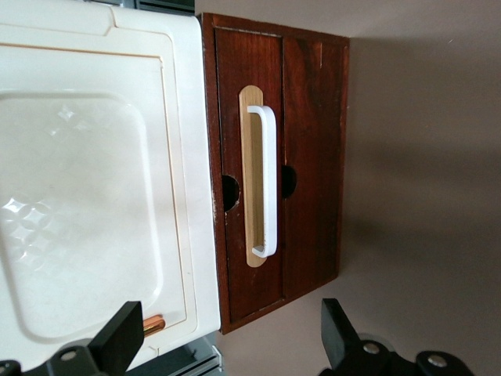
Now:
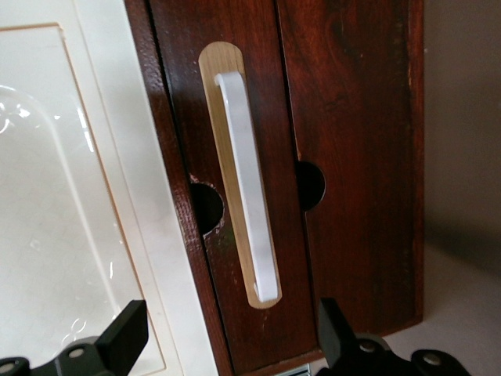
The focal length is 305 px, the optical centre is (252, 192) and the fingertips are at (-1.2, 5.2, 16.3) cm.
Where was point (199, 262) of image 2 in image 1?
[221, 231]
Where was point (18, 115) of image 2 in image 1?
[119, 115]
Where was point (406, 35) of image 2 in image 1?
[340, 97]
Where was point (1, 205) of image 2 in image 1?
[90, 183]
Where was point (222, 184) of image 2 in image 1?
[242, 177]
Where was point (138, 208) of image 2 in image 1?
[187, 192]
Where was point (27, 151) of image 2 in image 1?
[119, 142]
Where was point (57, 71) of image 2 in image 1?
[153, 88]
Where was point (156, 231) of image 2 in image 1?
[196, 209]
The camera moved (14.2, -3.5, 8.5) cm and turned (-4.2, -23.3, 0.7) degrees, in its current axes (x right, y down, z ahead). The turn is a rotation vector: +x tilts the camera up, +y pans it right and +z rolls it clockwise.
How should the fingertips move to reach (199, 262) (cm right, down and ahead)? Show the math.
Match in image 1: (221, 231)
Lens distortion: small
Corrected for the turn = (221, 231) rotated by (4.2, 23.3, -0.7) degrees = (348, 209)
Parallax in x = 348 - 199 = 149 px
Pixels from centre = 348 - 252 = 96 px
Depth = (focal length × move right - pixels from centre × move ahead) / parallax = (305 × 14.2 - 96 × 8.5) / 149 = (4331 - 816) / 149 = 3515 / 149 = 23.6 cm
Right of the camera = (x - centre x) × depth / focal length = (199 - 252) × 23.6 / 305 = -4.1 cm
Down from the camera = (y - centre y) × depth / focal length = (262 - 192) × 23.6 / 305 = 5.4 cm
From the fingertips = (right, down, depth) - fingertips = (-4.1, 5.4, 23.6) - (-1.2, 5.2, 16.3) = (-2.9, 0.2, 7.3) cm
Between the fingers? no
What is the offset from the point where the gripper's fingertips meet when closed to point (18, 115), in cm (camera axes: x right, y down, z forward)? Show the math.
Match in image 1: (119, 115)
Lens distortion: small
Corrected for the turn = (119, 115) rotated by (4.2, 23.3, -0.7) degrees = (248, 99)
Parallax in x = 248 - 18 = 230 px
Pixels from centre = 248 - 252 = -4 px
Depth = (focal length × move right - pixels from centre × move ahead) / parallax = (305 × 14.2 - (-4) × 8.5) / 230 = (4331 - (-34)) / 230 = 4365 / 230 = 19.0 cm
Right of the camera ≈ -14.8 cm
Down from the camera ≈ -4.8 cm
From the fingertips = (right, down, depth) - fingertips = (-14.8, -4.8, 19.0) - (-1.2, 5.2, 16.3) = (-13.6, -10.0, 2.7) cm
Between the fingers? no
